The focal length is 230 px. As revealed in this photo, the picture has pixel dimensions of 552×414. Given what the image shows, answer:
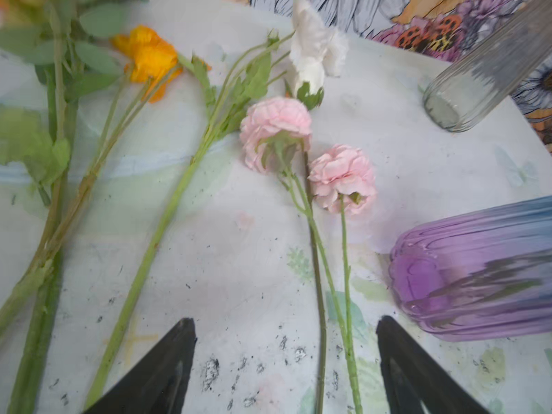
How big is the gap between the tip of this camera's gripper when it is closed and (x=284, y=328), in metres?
0.115

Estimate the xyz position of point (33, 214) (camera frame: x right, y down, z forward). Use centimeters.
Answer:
(-18.1, 0.5, 18.4)

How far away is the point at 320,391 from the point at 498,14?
733 mm

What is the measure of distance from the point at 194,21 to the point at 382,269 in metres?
0.387

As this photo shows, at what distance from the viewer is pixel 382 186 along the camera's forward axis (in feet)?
0.973

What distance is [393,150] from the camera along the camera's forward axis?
0.331 m

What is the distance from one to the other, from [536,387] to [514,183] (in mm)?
301

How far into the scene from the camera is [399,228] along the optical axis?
278 millimetres

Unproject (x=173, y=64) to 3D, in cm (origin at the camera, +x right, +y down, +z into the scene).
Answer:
(-10.6, -14.0, 24.5)

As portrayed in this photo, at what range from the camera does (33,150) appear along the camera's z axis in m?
0.167

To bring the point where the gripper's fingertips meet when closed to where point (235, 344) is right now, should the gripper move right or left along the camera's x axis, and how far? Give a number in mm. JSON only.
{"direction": "left", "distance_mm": 35}

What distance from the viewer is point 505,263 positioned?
168 mm

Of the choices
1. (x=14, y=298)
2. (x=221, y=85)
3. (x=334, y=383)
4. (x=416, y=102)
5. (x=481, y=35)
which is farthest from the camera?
(x=481, y=35)

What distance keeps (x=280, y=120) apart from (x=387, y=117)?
0.775ft

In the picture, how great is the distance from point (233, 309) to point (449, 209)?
1.032 feet

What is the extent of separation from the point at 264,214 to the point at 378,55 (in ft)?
1.313

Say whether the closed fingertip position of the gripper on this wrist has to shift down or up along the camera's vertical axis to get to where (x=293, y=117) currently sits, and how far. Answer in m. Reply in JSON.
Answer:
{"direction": "up", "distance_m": 0.126}

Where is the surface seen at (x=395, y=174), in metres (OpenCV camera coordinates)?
(0.166, -0.042, 0.312)

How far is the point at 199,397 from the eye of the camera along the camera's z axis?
169 millimetres

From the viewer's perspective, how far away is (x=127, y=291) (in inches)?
7.10

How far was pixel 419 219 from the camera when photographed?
29.3cm

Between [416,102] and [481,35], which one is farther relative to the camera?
[481,35]

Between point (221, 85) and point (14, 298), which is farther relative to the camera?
point (221, 85)

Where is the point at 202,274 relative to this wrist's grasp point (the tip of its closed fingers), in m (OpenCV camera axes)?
(-0.065, 0.004, 0.103)

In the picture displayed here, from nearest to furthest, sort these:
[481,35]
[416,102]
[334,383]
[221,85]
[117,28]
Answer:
[334,383] < [117,28] < [221,85] < [416,102] < [481,35]

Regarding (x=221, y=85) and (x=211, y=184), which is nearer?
(x=211, y=184)

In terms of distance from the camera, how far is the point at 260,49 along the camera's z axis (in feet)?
1.102
